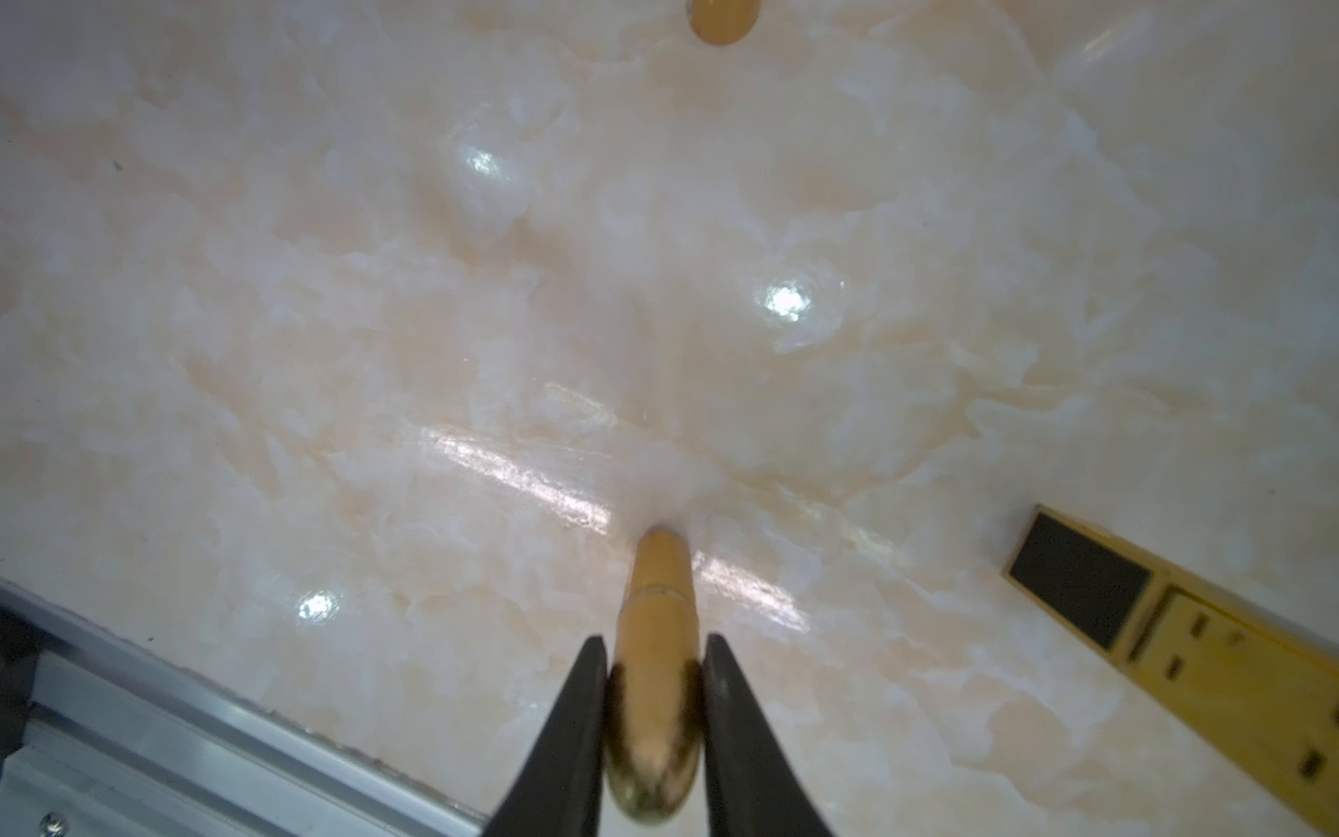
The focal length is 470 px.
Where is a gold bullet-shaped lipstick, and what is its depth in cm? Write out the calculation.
Pixel: (653, 699)
Endpoints: (611, 672), (699, 678)
Size in the image = sqrt((699 - 611)^2 + (678 - 672)^2) = 88 px
True size: about 1.6 cm
Depth = focal length * true size / size in the image = 470 * 1.6 / 88 = 8.5 cm
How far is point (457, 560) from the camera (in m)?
0.149
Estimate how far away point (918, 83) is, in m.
0.121
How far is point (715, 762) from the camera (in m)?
0.070
